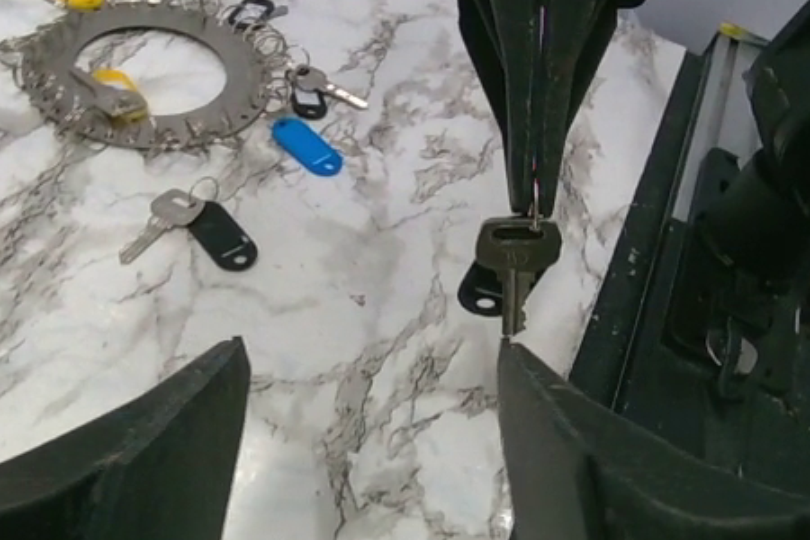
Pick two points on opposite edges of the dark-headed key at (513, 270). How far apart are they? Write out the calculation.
Actual span ~ 2.0 cm
Endpoints: (475, 250), (534, 281)
Apparent span = sqrt((534 - 475)**2 + (281 - 250)**2) = 67 px
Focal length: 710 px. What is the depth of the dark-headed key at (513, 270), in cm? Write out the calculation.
Depth = focal length * actual span / apparent span = 710 * 2.0 / 67 = 21.2 cm
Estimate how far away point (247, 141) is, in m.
0.399
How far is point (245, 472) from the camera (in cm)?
27.8
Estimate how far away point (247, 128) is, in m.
0.405
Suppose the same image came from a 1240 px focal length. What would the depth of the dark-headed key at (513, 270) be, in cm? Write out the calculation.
Depth = focal length * actual span / apparent span = 1240 * 2.0 / 67 = 37.0 cm
